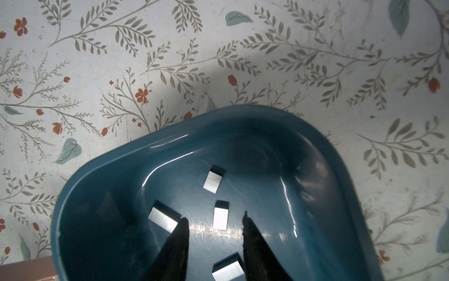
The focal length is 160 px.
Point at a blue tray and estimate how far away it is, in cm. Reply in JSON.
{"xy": [286, 180], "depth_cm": 13.1}
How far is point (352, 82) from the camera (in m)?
0.128
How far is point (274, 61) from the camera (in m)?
0.134
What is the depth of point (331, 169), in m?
0.073
